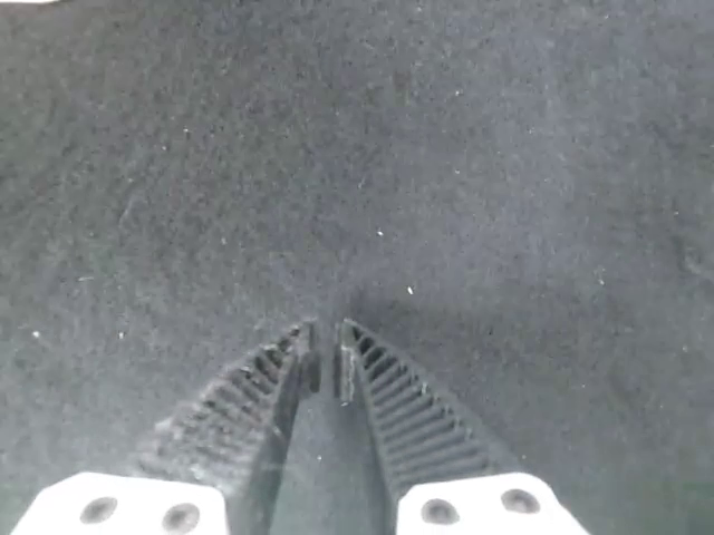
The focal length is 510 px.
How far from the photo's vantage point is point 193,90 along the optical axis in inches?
5.64

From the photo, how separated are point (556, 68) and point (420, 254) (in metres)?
0.066

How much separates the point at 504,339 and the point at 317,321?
0.169ft

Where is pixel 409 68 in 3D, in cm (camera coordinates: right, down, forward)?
(1.7, -5.5, 14.4)

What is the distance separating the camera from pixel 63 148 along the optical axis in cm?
14.1

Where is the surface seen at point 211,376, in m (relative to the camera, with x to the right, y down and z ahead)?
(-0.038, 0.031, 0.137)

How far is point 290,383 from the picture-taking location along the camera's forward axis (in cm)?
10.9

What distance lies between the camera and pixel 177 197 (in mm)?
141

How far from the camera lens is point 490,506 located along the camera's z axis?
76 millimetres

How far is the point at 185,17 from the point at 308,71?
0.038m

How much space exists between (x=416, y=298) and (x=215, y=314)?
55 millimetres

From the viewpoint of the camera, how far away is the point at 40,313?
13.8 cm

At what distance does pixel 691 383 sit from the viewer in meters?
0.138

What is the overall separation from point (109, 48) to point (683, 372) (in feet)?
0.599

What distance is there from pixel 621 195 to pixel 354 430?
9.8 centimetres

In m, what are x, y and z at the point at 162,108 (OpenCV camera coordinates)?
(-0.053, -0.042, 0.143)

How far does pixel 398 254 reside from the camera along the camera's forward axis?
14.1cm

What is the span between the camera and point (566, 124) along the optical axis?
14.4 centimetres
